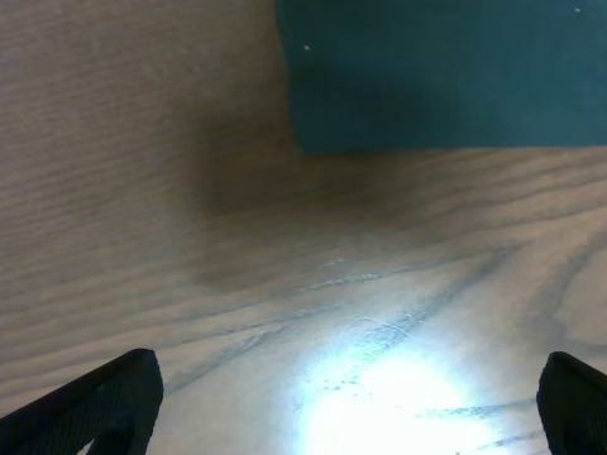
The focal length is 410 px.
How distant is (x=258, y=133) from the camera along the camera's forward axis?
18.9 cm

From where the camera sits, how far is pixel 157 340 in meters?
0.19

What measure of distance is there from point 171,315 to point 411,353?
0.11 meters

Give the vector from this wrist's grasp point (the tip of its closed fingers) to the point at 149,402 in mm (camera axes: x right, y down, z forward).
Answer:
(-47, 9, 9)

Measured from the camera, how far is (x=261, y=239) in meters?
0.19

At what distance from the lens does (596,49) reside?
0.18m

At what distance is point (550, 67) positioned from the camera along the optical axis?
0.591ft

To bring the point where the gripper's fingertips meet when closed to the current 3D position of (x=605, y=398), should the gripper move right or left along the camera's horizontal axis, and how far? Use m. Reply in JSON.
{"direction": "right", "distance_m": 0.044}

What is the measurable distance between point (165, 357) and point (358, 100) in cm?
14.5

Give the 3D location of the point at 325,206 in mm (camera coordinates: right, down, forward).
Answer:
(11, -9, 187)

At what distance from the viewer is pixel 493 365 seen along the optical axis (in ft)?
0.60

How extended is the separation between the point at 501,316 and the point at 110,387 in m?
0.16

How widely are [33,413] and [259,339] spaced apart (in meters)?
0.12

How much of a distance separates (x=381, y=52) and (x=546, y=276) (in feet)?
0.42

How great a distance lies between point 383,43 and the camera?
0.18 meters

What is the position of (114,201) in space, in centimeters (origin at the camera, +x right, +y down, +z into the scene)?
(-8.4, -1.2, 19.3)

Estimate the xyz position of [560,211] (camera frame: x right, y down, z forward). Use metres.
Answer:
(0.121, -0.007, 0.180)

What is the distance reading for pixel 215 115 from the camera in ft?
0.62

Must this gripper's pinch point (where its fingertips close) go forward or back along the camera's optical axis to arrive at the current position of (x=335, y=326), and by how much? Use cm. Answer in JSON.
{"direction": "forward", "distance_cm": 9.2}

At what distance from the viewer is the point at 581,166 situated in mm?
180

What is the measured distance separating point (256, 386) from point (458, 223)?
119 millimetres

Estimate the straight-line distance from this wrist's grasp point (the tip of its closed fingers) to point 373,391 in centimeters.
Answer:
10.3
